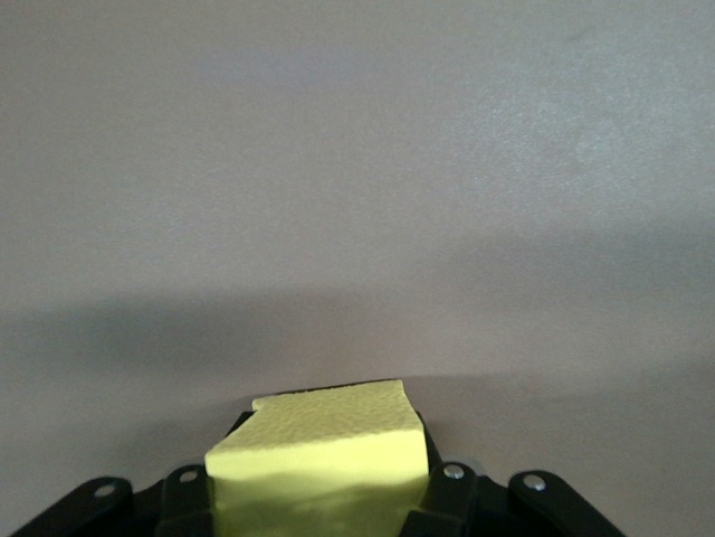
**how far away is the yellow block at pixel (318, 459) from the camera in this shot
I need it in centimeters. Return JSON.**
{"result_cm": 11.4}

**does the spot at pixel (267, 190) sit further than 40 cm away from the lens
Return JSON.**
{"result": false}

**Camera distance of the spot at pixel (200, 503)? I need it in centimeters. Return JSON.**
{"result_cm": 9.7}

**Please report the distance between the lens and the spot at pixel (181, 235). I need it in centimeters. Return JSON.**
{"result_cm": 17.4}

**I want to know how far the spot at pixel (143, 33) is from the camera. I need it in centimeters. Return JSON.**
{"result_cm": 16.7}

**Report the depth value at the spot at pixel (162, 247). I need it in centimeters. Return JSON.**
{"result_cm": 17.5}

